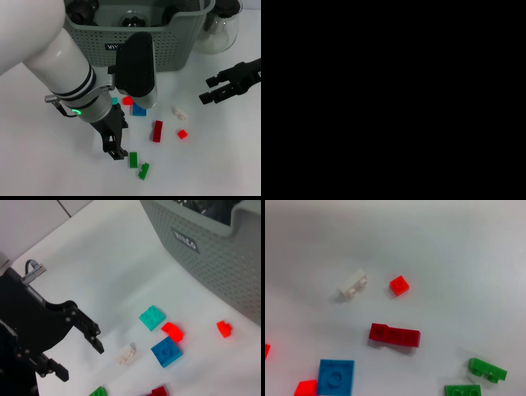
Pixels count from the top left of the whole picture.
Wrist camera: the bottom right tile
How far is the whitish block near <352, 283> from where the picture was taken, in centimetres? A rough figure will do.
26
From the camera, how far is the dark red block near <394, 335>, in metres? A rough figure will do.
0.25
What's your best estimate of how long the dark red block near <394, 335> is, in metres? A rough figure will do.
0.05
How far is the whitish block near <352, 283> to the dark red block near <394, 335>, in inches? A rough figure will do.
3
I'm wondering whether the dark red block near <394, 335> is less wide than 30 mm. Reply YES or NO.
YES.
